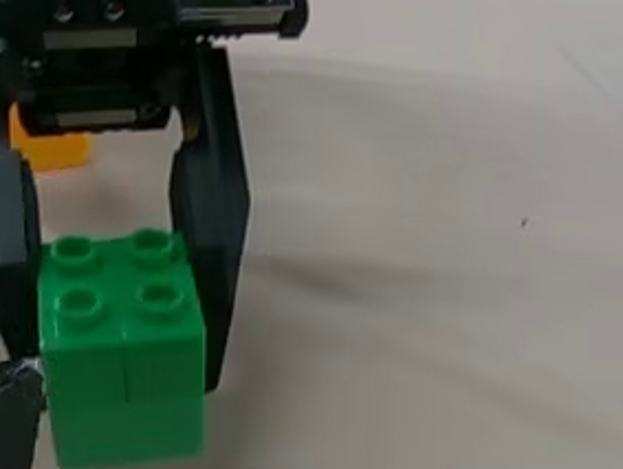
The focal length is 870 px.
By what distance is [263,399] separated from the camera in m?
0.23

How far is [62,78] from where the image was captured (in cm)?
19.4

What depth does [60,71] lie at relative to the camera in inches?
7.58

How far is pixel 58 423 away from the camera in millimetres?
167

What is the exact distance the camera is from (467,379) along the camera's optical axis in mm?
249

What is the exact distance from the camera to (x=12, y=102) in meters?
0.19

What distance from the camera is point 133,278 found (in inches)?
6.88

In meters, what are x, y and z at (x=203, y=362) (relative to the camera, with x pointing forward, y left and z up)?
(0.168, 0.021, -0.025)

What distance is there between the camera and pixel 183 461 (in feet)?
0.69

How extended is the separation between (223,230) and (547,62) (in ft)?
0.98

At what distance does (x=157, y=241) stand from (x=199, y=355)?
0.095 feet

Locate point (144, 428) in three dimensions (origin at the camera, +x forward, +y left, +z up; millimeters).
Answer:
(174, 34, -40)

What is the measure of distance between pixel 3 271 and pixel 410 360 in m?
0.12

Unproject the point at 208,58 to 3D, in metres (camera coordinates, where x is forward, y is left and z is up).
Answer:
(0.198, 0.023, 0.040)

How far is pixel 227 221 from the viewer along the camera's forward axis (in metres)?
0.19
